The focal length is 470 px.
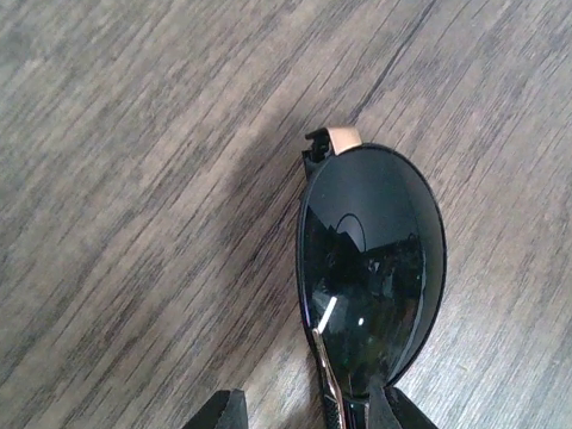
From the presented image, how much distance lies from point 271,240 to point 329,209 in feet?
0.09

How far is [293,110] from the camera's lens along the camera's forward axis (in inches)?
5.06

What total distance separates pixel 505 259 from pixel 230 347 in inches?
3.52

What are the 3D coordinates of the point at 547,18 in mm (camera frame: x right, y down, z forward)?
(87, -65, 154)

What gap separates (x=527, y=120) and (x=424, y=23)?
0.151ft

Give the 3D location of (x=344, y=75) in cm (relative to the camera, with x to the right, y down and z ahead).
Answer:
(1.7, -3.9, 13.3)

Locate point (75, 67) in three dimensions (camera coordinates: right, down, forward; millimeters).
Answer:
(-50, -35, 115)

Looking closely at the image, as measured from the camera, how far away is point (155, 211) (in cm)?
11.7

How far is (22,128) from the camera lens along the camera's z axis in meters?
0.11

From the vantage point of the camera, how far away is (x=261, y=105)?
0.13 m

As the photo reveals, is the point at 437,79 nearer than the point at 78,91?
No

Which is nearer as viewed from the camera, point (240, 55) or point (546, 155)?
point (240, 55)

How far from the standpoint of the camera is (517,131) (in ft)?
0.48

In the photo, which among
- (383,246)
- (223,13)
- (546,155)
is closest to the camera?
(383,246)

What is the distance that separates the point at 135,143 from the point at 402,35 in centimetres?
8.2

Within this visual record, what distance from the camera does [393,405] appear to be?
0.257ft

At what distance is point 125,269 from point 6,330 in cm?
2.9

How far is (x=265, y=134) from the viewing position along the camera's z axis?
126 millimetres

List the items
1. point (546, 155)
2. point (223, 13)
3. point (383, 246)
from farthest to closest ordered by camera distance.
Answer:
point (546, 155) → point (223, 13) → point (383, 246)

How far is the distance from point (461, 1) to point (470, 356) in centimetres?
10.9

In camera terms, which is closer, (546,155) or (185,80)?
(185,80)

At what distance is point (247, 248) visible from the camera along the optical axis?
4.81 inches

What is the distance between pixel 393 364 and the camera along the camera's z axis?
105 millimetres
